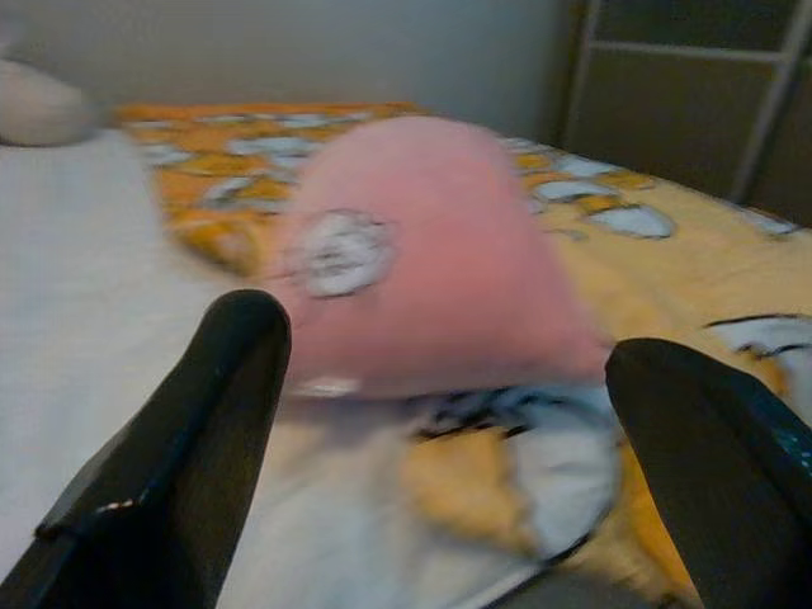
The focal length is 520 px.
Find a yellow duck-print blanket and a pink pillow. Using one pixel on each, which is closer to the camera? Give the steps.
Yellow duck-print blanket: at (678, 265), depth ≈ 62.6 cm
Pink pillow: at (415, 275), depth ≈ 34.1 cm
Depths: 34.1 < 62.6
Closer to the camera: pink pillow
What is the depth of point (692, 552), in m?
0.078
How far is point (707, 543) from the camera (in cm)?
7.5
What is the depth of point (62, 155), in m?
0.900
